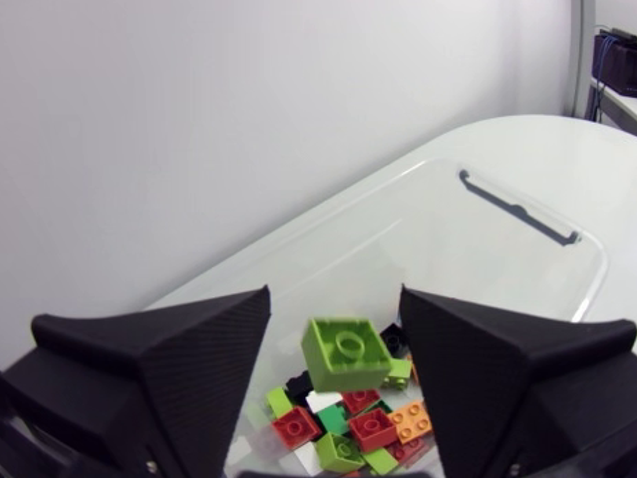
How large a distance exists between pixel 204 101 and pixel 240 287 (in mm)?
275

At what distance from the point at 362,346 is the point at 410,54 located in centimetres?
56.2

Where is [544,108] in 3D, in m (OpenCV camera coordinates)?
(0.904, -0.508, 0.929)

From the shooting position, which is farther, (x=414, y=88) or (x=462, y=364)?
(x=414, y=88)

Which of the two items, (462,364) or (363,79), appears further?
(363,79)

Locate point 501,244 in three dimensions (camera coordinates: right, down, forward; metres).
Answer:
(0.162, 0.008, 0.243)

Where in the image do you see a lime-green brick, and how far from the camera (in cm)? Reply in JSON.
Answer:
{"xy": [347, 350], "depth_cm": 13.2}

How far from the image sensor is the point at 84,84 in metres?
0.261

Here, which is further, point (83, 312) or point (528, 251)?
point (83, 312)

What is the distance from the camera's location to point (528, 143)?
21.79 inches

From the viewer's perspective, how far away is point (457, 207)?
269 mm

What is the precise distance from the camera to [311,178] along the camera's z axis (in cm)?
52.9

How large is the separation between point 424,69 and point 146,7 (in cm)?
51.5

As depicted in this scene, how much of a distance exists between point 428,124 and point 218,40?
1.564 feet

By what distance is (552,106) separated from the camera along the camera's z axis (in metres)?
0.972

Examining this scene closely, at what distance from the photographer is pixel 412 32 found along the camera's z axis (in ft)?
1.552

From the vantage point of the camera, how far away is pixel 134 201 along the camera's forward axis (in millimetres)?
377

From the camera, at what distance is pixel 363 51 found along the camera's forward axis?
448 millimetres
